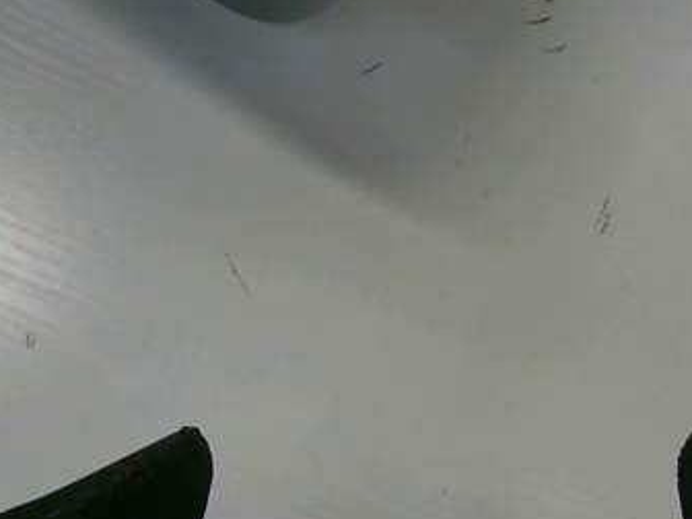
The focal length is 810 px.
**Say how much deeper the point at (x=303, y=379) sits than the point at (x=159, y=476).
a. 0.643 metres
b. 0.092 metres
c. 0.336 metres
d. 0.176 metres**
d

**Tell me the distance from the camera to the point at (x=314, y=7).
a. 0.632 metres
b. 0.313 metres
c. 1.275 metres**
b

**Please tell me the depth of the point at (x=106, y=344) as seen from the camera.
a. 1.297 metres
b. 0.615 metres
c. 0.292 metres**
c

